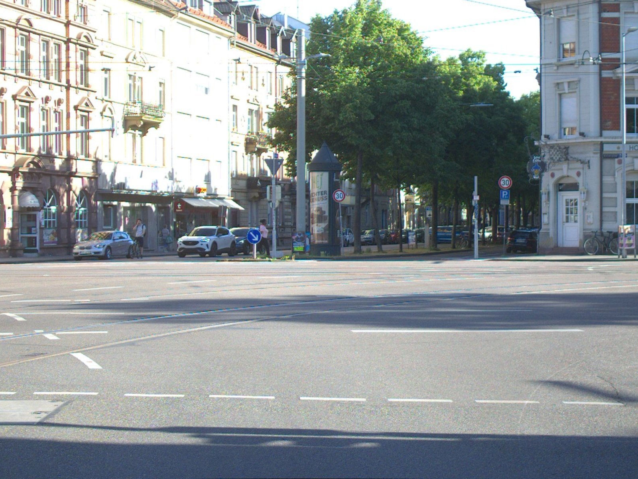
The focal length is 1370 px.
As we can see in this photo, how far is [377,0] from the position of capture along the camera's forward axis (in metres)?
70.0

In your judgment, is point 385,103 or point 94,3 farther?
point 94,3

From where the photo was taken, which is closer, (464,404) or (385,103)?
(464,404)

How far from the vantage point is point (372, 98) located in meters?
66.0

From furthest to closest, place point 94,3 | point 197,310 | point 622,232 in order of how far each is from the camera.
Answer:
point 94,3 > point 622,232 > point 197,310

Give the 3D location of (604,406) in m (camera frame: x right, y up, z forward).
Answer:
(2.27, -1.32, 10.90)

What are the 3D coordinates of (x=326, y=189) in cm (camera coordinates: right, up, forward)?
(36, 238, 6526)

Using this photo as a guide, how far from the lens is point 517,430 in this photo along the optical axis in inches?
381

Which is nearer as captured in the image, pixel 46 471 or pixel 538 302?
pixel 46 471

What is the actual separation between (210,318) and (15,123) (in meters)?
50.4

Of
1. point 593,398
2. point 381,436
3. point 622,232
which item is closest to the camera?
point 381,436

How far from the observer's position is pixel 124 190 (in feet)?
250

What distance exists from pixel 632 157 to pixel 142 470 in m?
51.9

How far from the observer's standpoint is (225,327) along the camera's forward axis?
17.4 meters

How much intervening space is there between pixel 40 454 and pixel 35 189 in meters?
61.9

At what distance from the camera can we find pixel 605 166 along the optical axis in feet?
189

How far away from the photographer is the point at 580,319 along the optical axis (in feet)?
62.9

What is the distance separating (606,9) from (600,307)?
3834 centimetres

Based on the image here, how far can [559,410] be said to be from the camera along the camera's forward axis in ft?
34.7

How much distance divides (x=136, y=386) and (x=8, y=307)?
10.1m

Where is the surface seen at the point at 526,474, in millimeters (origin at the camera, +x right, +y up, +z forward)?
(1216, -1364, 8011)

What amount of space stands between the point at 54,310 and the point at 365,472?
502 inches

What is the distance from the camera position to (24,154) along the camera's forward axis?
67.4 meters
